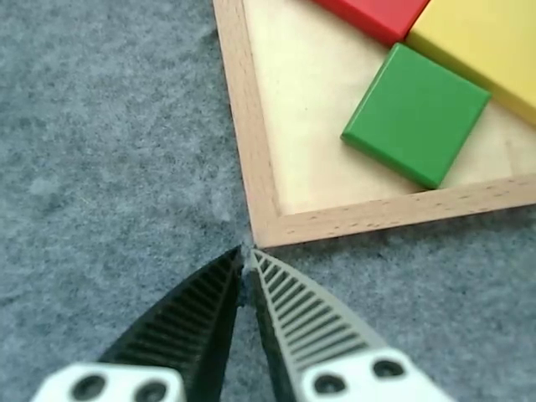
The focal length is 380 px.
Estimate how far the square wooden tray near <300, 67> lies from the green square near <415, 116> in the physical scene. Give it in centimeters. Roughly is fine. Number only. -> 4
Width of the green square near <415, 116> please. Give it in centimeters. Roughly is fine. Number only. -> 3
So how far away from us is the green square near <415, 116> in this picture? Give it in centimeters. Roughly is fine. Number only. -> 12
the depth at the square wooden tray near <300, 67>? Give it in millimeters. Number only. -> 131
